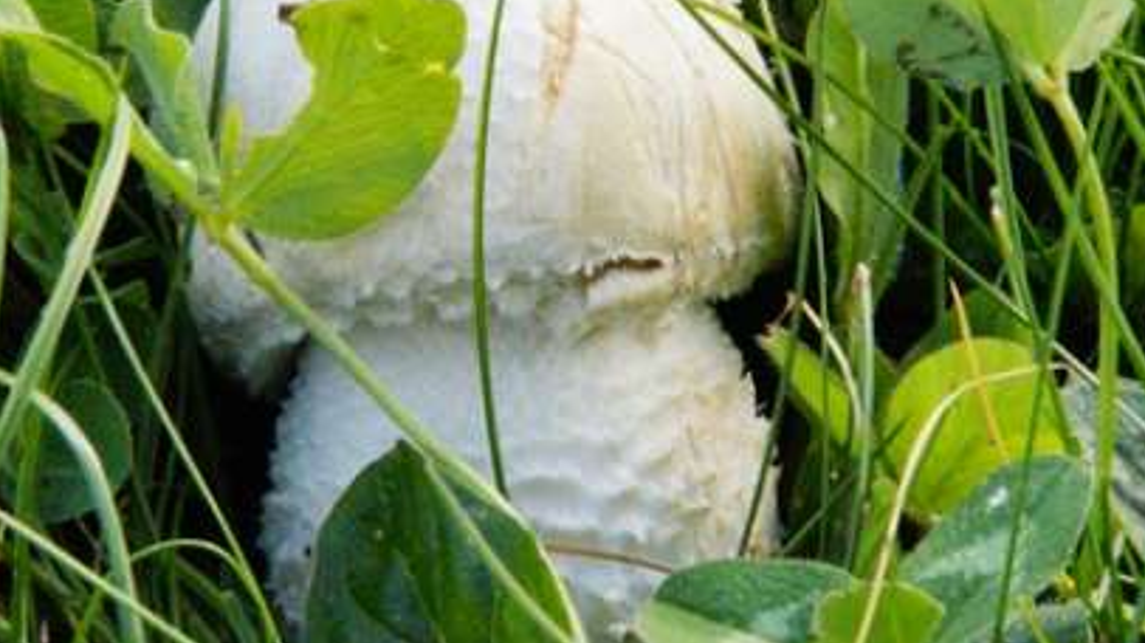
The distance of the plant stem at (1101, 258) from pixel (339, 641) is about 3.2 inches.
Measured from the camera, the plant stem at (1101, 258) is 16.5 inches away.
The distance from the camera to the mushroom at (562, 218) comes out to 16.6 inches.
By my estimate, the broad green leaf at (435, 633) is 16.1 inches from the camera.
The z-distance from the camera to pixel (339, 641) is 16.2 inches.
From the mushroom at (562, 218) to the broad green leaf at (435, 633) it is 1.7 inches.
